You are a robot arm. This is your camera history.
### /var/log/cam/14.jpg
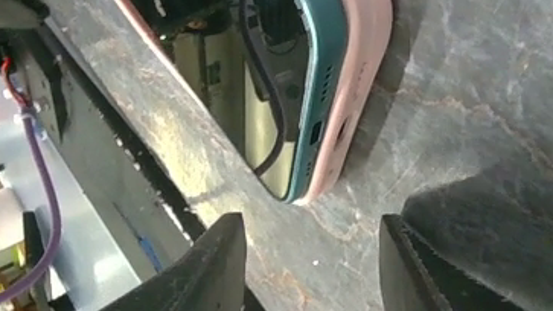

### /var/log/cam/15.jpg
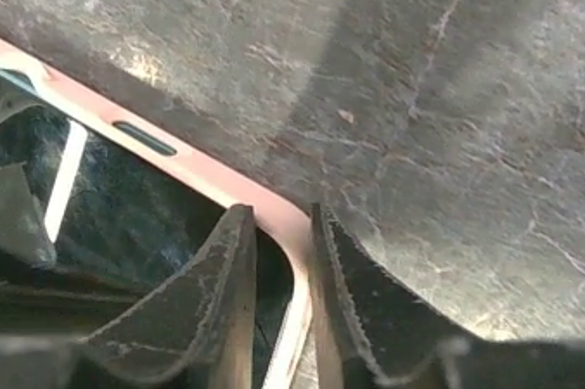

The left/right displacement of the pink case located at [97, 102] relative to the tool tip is two inches to the left.
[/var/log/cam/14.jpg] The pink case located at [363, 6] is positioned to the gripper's right.
